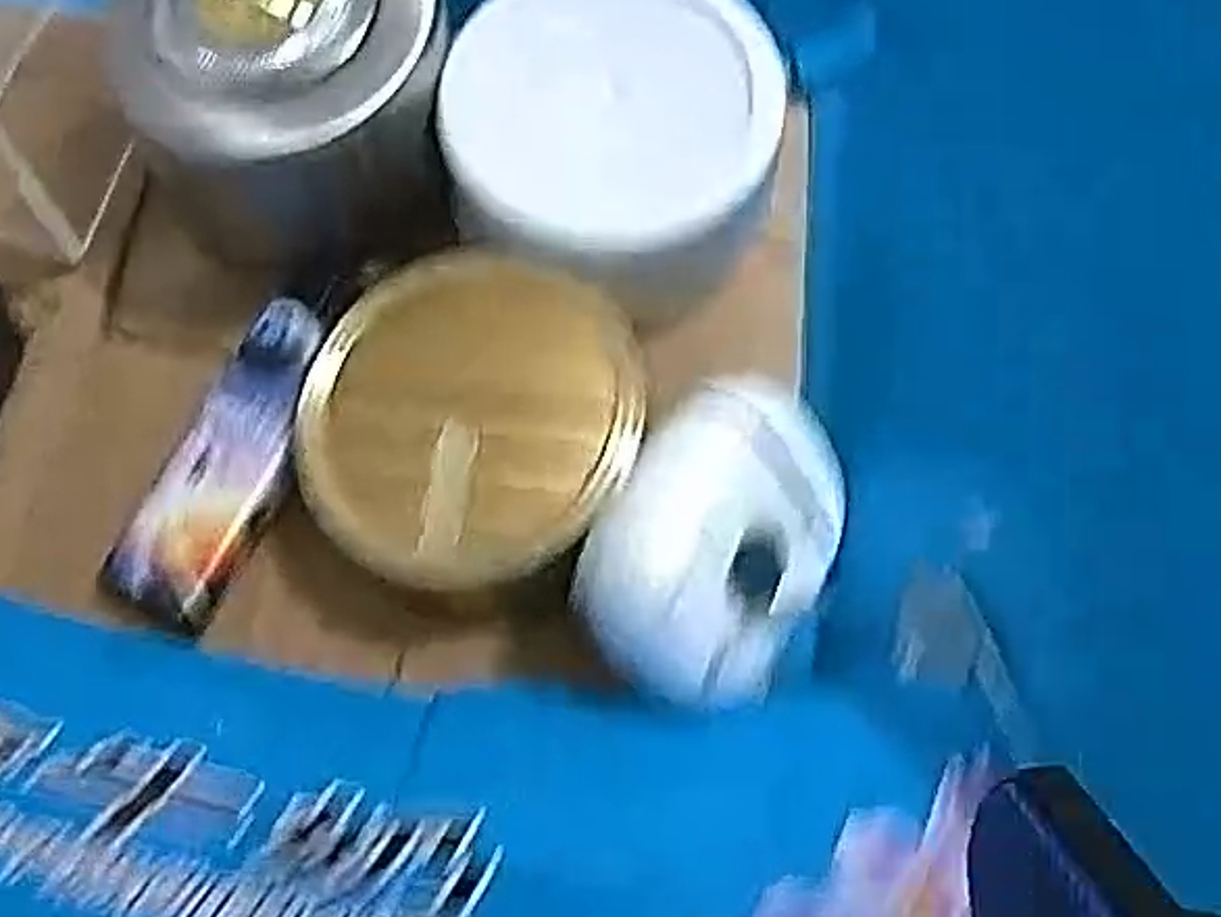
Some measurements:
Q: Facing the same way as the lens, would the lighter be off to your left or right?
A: left
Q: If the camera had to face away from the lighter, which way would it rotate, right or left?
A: right
